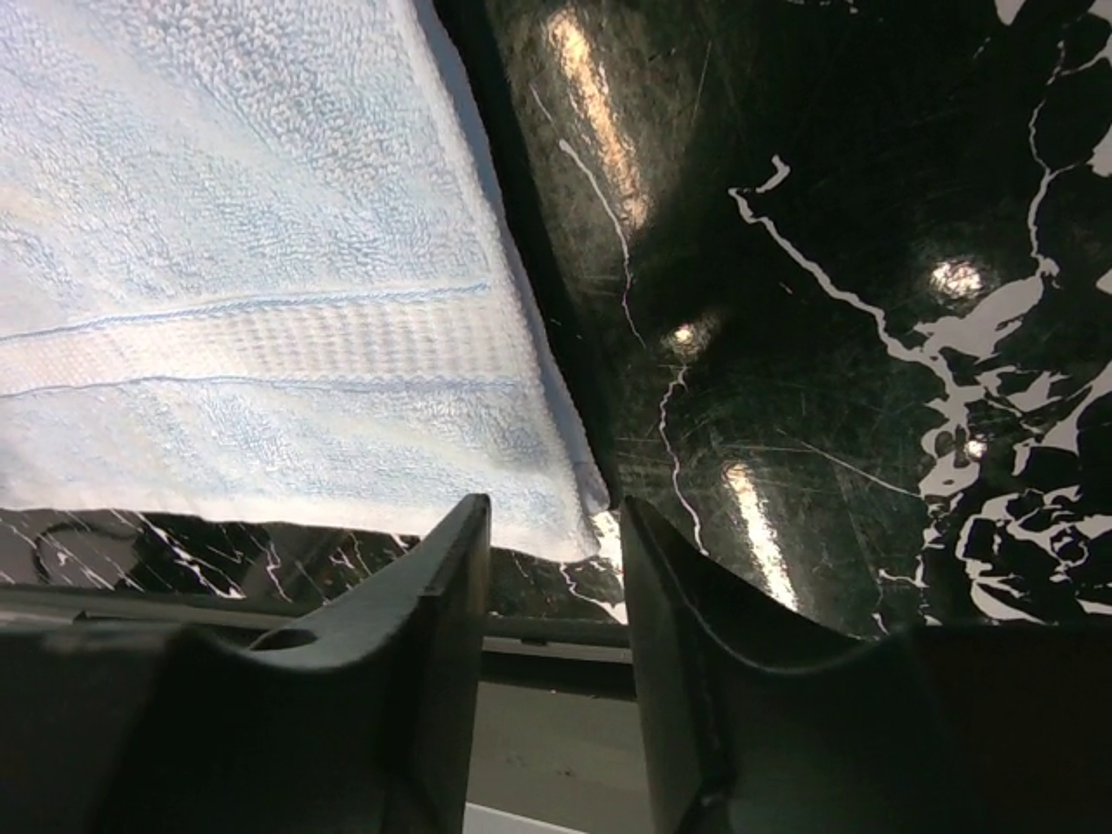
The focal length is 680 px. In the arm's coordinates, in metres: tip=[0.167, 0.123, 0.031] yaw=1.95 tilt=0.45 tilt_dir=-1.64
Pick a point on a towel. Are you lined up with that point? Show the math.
Towel: at (271, 320)
Spot straight below the gripper: (592, 450)
Error right in the picture ≈ -0.088 m
Error up in the picture ≈ 0.020 m
Picture right, in the arm's axes = (cos(yaw), sin(yaw)) = (cos(1.95), sin(1.95)) = (-0.370, 0.929)
Picture up, in the arm's axes = (-sin(yaw), cos(yaw)) = (-0.929, -0.370)
Move = error right × picture right + error up × picture up = -0.088 × (-0.370, 0.929) + 0.020 × (-0.929, -0.370) = (0.014, -0.089) m
New position = tip + move = (0.167, 0.123) + (0.014, -0.089) = (0.181, 0.034) m
Distance to move = √(0.014² + (-0.089)²) = 0.090 m
Lined up (within 0.02 m)? 0.090 ≥ 0.02, so no
